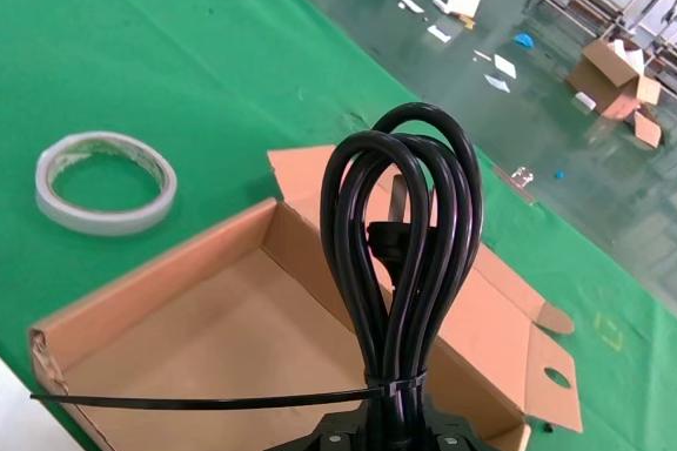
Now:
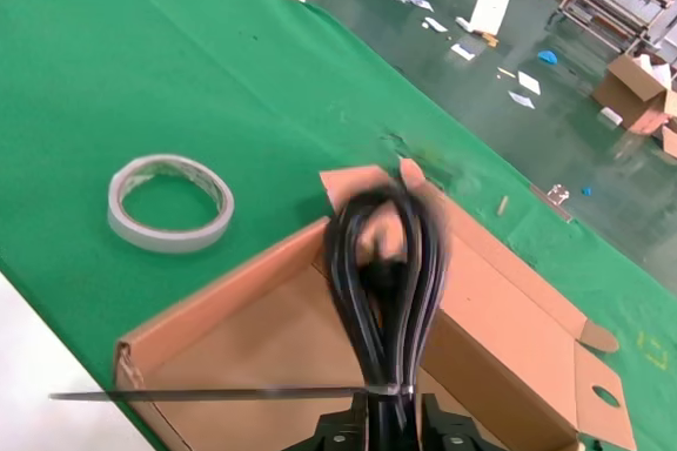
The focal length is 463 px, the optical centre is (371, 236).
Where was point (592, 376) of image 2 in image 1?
[545, 358]
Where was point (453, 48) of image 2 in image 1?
[429, 30]
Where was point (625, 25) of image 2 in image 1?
[601, 10]
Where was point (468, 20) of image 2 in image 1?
[445, 1]
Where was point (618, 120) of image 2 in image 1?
[592, 105]
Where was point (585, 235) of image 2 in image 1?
[548, 218]
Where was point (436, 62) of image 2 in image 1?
[414, 45]
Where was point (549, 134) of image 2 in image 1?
[524, 118]
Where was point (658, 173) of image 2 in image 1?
[631, 158]
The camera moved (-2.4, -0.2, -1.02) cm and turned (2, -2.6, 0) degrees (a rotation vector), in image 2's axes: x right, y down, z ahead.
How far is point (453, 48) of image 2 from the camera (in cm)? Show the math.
Same point in image 1: (429, 30)
Lens distortion: small
With the camera's turn undone = (429, 30) rotated by (-2, 2.6, 0) degrees = (449, 48)
Shift in x = 449 - 453 = -4 px, too small to triangulate
Estimated depth ≈ 346.3 cm
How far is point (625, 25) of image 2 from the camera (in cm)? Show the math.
Same point in image 1: (601, 10)
Lens distortion: small
With the camera's turn undone = (601, 10) rotated by (-2, 2.6, 0) degrees = (624, 25)
Shift in x = 624 - 625 = -1 px, too small to triangulate
Estimated depth ≈ 548.1 cm
